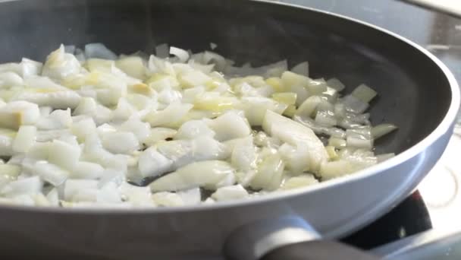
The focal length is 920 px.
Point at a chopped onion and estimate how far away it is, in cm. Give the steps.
Location: (230, 193)
Endpoints: (211, 195), (247, 191)
Span in pixels = √((247 − 211)² + (195 − 191)²) = 36 px
Real span ≈ 1.5 cm
Distance from the camera = focal length × real span ÷ span in pixels = 920 × 1.5 ÷ 36 = 38.3 cm
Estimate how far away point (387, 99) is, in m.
0.454
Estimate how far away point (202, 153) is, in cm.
41.3
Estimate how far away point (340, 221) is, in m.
0.324
